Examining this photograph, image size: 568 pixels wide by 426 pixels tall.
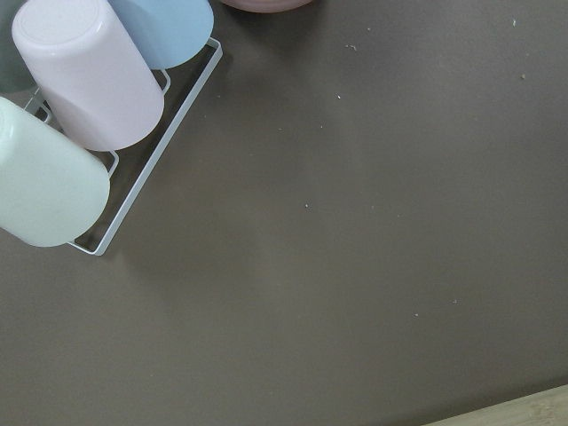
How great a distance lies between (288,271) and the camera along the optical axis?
364mm

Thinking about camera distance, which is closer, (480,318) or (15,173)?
(15,173)

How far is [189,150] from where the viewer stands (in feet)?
1.263

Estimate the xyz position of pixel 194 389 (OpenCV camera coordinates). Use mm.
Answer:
(-75, 145, 345)

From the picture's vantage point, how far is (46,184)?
242 millimetres

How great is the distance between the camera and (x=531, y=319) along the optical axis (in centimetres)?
35.6

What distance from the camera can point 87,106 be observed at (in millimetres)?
256

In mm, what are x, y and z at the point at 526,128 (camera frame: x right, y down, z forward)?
(230, -83, 390)

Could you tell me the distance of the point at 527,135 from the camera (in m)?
0.389

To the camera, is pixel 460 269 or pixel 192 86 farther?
pixel 192 86

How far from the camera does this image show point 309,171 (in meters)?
0.381

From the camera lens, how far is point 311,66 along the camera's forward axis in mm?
402

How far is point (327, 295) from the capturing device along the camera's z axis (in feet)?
1.180

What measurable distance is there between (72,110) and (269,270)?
196 millimetres

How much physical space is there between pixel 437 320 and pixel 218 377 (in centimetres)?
19.3

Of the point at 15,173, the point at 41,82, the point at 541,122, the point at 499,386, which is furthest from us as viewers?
the point at 541,122

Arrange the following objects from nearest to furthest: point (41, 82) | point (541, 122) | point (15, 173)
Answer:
point (15, 173) < point (41, 82) < point (541, 122)

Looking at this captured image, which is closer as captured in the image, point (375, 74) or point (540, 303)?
point (540, 303)

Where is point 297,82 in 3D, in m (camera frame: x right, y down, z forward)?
(0.013, -0.128, 0.399)

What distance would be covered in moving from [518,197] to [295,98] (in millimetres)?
226

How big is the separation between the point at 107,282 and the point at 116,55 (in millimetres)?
200

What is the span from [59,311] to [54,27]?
236 millimetres

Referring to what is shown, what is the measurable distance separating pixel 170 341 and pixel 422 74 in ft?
1.112
